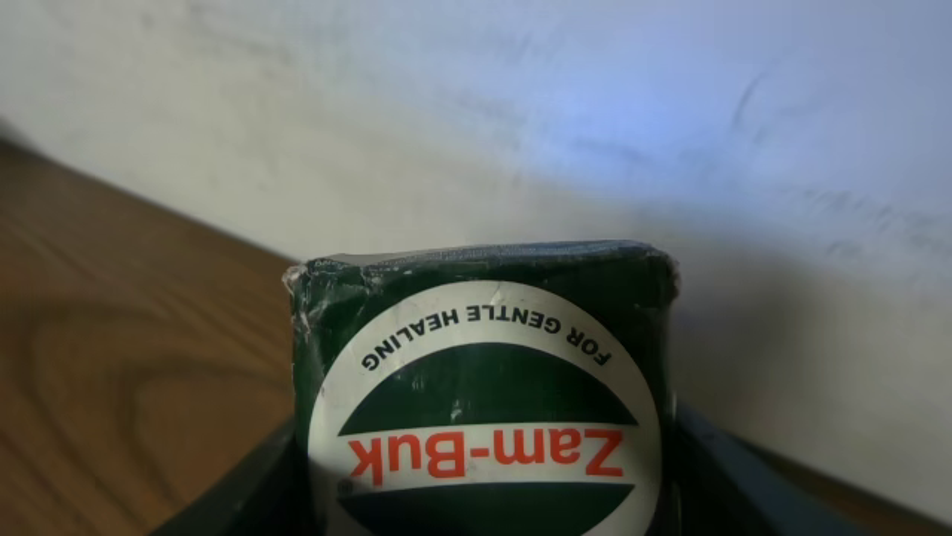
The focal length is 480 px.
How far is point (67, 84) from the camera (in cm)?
29.5
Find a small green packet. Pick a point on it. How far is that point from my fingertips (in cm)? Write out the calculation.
Where the fingertips would meet: pixel (470, 443), depth ≈ 9.5 cm
Small green packet: pixel (484, 411), depth ≈ 6.8 cm
Forward = object depth − fingertip depth = 6.8 − 9.5 = -2.7 cm
Right of the fingertips ≈ 0.2 cm
Down from the fingertips ≈ -1.4 cm
Straight-line distance = √(forward² + right² + down²) = √((-2.7)² + 0.2² + (-1.4)²) = 3.0 cm
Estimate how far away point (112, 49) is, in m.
0.25
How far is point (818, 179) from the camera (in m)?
0.14
